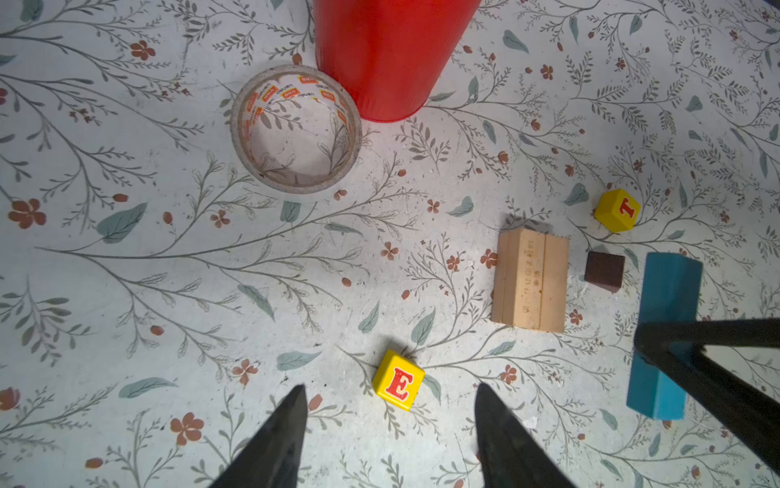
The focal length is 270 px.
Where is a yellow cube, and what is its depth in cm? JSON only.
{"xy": [399, 377], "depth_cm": 20.0}
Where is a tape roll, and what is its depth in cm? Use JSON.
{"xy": [296, 133], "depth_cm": 22.0}
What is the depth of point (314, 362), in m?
0.206
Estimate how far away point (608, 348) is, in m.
0.270
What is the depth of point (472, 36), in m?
0.271
